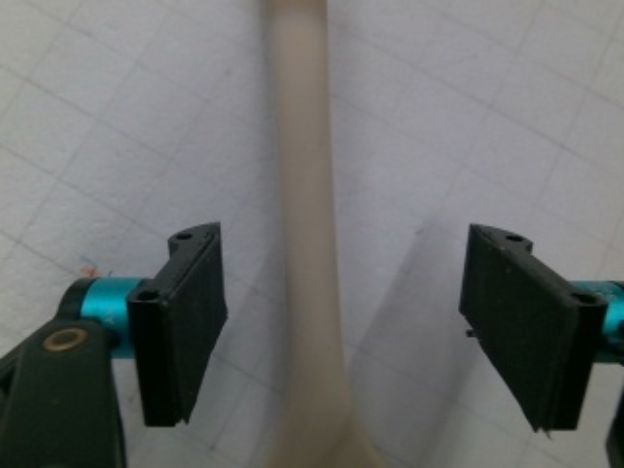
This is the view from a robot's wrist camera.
The depth of the handle at pixel (307, 195) is twelve centimetres.
The estimated depth of the surface at (506, 447) from the camera is eleven centimetres.
The surface at (311, 158) and the surface at (73, 346) differ in depth, and the closer of them is the surface at (73, 346).
